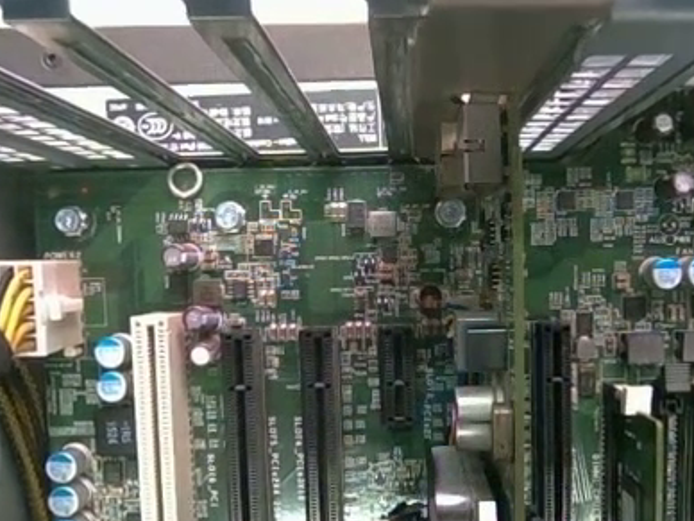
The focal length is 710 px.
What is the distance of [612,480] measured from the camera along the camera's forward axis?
0.18m

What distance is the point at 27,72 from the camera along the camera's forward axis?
11.0 centimetres

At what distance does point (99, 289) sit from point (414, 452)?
94 mm

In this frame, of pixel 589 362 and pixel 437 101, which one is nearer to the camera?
pixel 437 101

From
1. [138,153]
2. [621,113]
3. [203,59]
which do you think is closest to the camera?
[203,59]

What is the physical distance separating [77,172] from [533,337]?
127mm

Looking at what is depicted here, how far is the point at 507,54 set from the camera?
97 mm

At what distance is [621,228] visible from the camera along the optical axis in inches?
7.20

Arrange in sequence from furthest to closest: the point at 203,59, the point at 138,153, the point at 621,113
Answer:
the point at 138,153, the point at 621,113, the point at 203,59

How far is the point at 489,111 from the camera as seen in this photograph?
0.12 metres

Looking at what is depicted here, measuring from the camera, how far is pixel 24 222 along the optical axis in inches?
7.74

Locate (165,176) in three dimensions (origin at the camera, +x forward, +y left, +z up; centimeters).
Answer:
(19.4, 4.7, 2.2)

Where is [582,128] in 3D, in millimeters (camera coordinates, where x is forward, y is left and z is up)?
(144, -49, 27)

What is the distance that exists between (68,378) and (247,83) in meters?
0.12

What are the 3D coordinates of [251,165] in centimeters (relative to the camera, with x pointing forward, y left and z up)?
(19.1, 2.4, 2.4)

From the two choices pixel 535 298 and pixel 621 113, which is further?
pixel 535 298

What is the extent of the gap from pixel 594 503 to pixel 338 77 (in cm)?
13.6

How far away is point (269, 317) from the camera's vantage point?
0.19 meters

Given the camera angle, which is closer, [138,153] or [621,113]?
[621,113]

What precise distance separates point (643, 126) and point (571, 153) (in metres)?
0.02

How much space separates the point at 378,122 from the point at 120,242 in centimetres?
8.5

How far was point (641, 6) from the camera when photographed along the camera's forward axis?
7.8cm

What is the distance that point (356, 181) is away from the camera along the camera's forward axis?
189 mm
